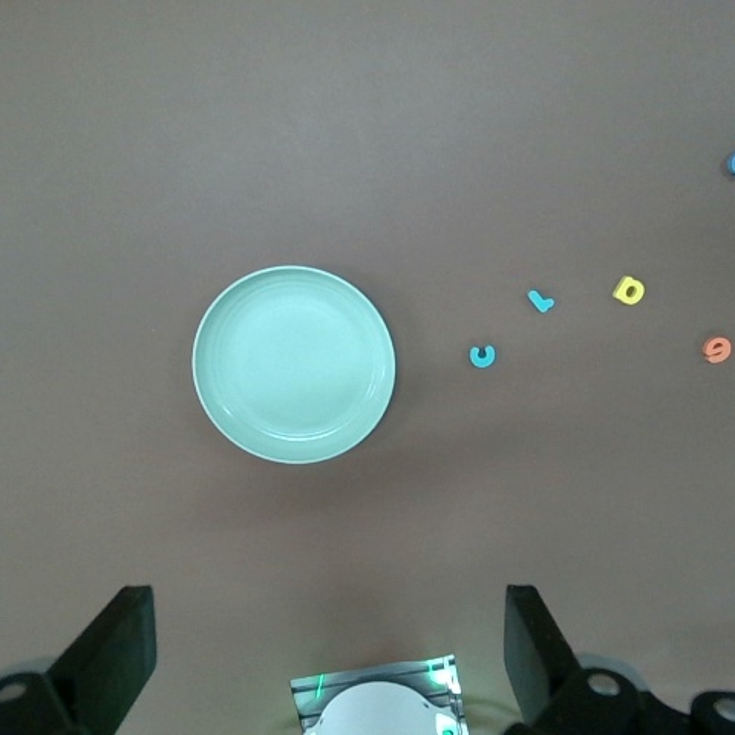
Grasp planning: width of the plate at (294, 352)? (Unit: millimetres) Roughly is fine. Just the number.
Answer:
196
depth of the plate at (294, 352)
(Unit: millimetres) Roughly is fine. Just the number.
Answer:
597
